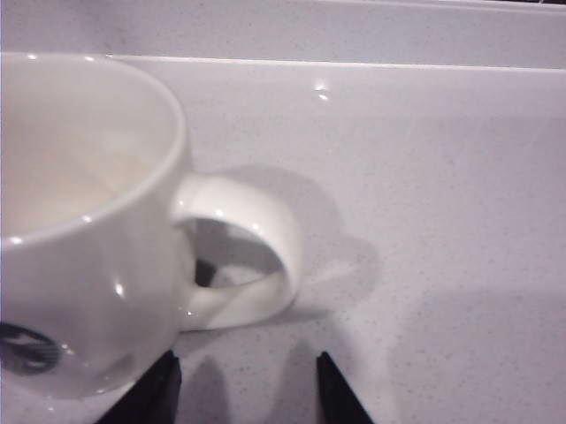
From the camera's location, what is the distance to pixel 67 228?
0.284 feet

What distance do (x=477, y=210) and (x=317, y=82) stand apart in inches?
6.47

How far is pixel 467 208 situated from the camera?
0.24 m

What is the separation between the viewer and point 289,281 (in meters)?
0.12

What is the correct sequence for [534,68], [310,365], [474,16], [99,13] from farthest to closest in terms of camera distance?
1. [534,68]
2. [474,16]
3. [99,13]
4. [310,365]

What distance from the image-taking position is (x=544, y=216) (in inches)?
9.38

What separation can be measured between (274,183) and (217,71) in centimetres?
13.8

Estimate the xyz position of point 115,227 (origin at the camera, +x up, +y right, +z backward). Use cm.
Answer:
(-0.4, -4.0, -9.4)

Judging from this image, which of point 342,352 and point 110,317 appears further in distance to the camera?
point 342,352

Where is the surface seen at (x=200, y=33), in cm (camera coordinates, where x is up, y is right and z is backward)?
(14.0, -6.9, -31.8)

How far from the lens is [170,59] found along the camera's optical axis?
329mm

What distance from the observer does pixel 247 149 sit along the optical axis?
25.8 centimetres

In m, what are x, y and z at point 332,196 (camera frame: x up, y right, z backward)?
(0.008, 0.026, -0.234)

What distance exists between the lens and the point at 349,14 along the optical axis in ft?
1.05

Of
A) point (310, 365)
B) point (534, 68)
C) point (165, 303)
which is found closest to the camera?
point (165, 303)

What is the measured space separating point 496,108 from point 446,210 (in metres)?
0.14

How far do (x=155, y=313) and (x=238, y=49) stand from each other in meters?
0.26

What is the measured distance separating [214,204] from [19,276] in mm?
48

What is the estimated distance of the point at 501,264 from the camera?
0.684 feet

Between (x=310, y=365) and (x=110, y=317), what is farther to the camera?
(x=310, y=365)

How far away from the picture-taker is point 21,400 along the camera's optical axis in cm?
14.2

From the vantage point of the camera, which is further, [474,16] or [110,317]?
[474,16]

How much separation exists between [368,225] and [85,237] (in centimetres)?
15.8
